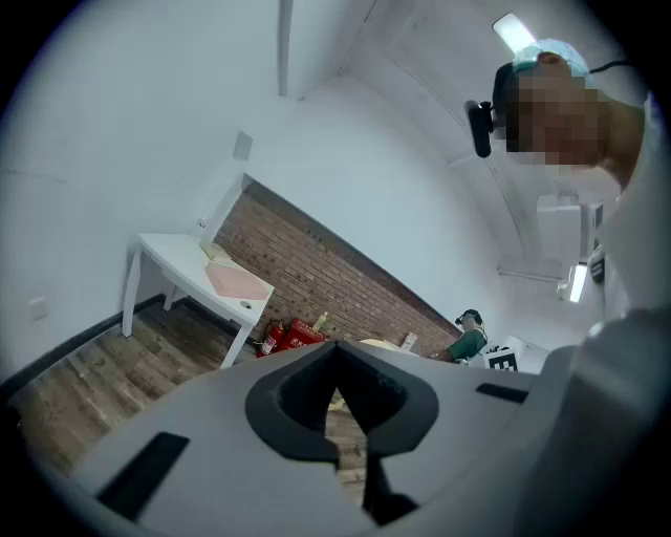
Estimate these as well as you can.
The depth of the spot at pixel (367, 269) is 170.0 cm.
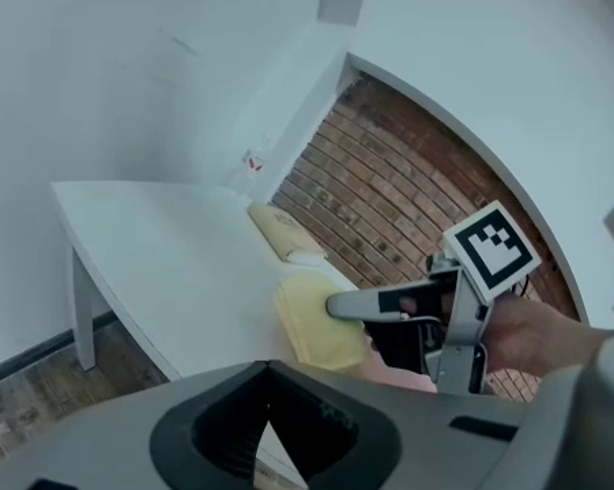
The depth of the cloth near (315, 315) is 22.1 cm.
